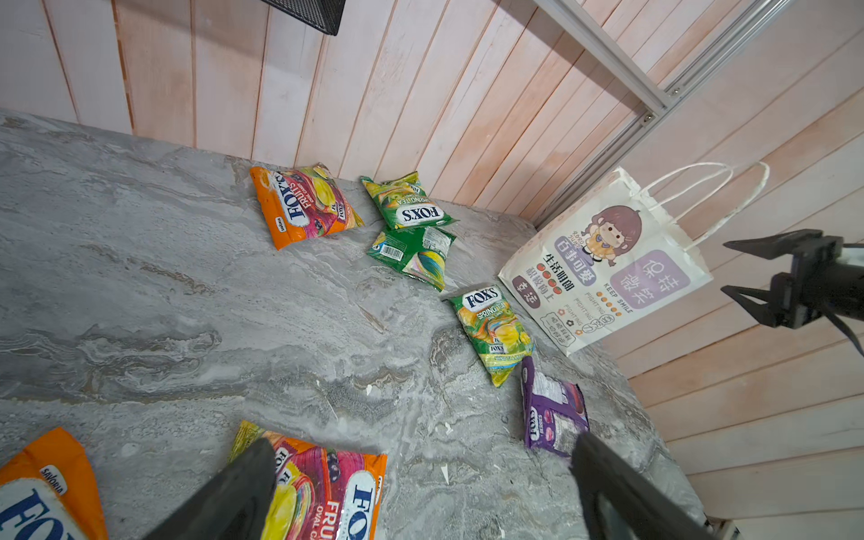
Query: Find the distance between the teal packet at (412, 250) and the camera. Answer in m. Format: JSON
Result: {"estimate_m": 0.513}
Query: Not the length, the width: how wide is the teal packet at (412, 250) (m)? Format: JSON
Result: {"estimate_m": 0.118}
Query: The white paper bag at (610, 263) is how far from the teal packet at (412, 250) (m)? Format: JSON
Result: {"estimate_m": 0.337}
